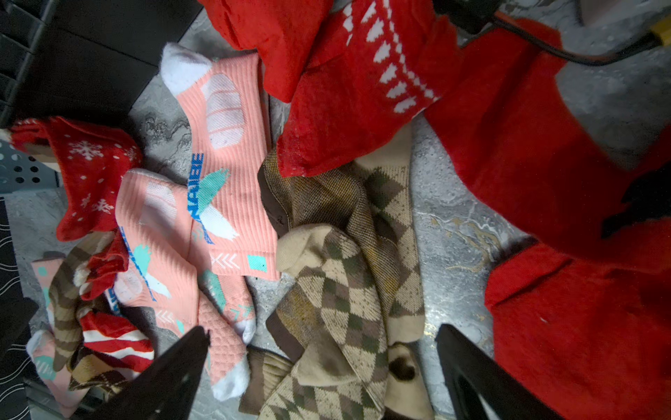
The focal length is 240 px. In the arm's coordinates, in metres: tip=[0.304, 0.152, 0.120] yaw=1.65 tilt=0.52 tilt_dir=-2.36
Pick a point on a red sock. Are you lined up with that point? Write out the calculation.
Red sock: pixel (383, 64)
Where the gripper would land: (363, 278)
Gap right in the image ≈ 0.009 m
Gap up in the image ≈ 0.135 m
Image right, in the arm's axes = (cos(yaw), sin(yaw)) = (cos(1.65), sin(1.65)) = (-0.079, 0.997)
Image up, in the arm's axes = (-sin(yaw), cos(yaw)) = (-0.997, -0.079)
Move = gap right × image right + gap up × image up = 0.009 × (-0.079, 0.997) + 0.135 × (-0.997, -0.079) = (-0.135, -0.002) m
Goal = tip + move = (0.304, 0.152) + (-0.135, -0.002) = (0.169, 0.150) m
Length of the move = √((-0.135)² + (-0.002)²) = 0.135 m
Lined up (within 0.02 m)? 0.135 ≥ 0.02, so no
